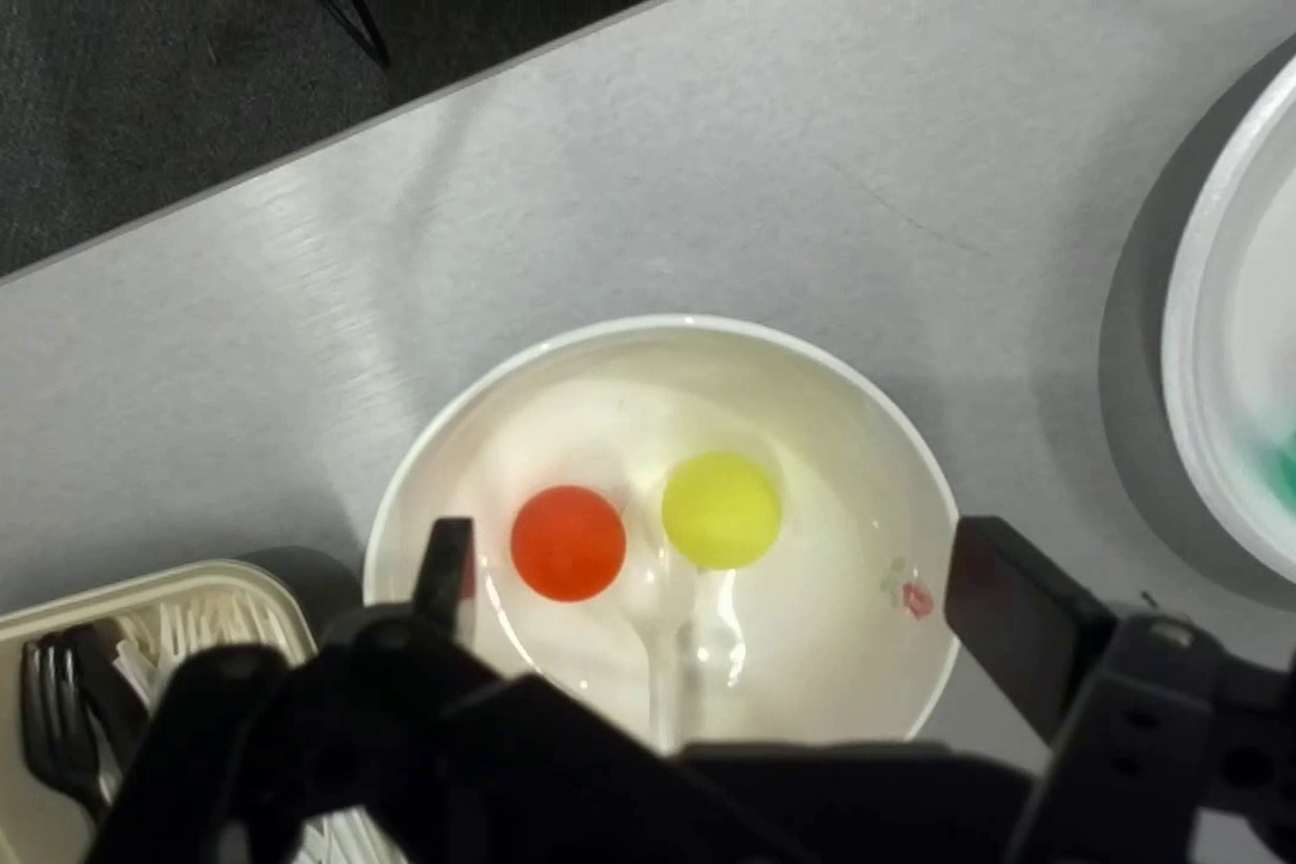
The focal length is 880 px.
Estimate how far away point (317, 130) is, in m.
1.03
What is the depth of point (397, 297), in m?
0.31
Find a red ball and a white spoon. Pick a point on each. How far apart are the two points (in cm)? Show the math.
Red ball: pixel (568, 544), depth ≈ 29.4 cm
White spoon: pixel (664, 673), depth ≈ 30.8 cm
Gap across the image ≈ 5.8 cm
Depth gap = 30.8 - 29.4 = 1.4 cm
Distance = √(gap across the image² + depth gap²) = √(5.8² + 1.4²) = 6.0 cm
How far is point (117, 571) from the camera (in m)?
0.35
